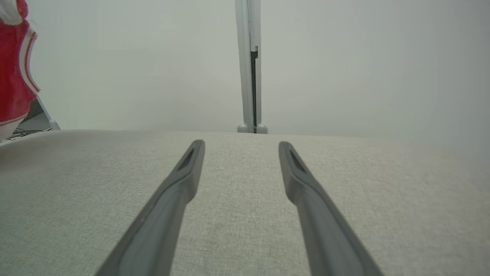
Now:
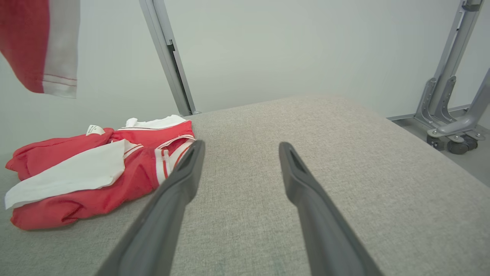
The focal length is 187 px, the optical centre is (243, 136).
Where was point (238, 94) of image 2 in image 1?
[312, 115]
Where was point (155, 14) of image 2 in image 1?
[247, 18]
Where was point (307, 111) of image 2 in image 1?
[433, 170]
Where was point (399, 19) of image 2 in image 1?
out of view
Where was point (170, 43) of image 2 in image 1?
[255, 50]
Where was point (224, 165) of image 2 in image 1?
hidden
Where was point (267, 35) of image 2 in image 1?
[367, 56]
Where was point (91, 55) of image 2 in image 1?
[175, 50]
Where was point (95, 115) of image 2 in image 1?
[165, 107]
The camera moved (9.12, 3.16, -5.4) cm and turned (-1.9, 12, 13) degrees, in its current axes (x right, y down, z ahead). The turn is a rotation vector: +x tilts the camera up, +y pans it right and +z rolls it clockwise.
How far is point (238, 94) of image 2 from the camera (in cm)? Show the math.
In image 1: (312, 115)
Lens distortion: small
With the camera's turn undone = (312, 115) rotated by (1.9, -12, -13) degrees = (264, 100)
Parallax in x = 264 - 238 = 26 px
Pixels from centre = 264 - 243 = 21 px
Depth = (focal length * move right - pixels from centre * move ahead) / parallax = (187 * 9.12 - 21 * (-5.4)) / 26 = (1705.44 - (-113.4)) / 26 = 1818.84 / 26 = 70.0 cm
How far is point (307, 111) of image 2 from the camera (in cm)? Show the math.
In image 1: (433, 170)
Lens distortion: too large to triangulate
Estimated depth ~ 35.8 cm
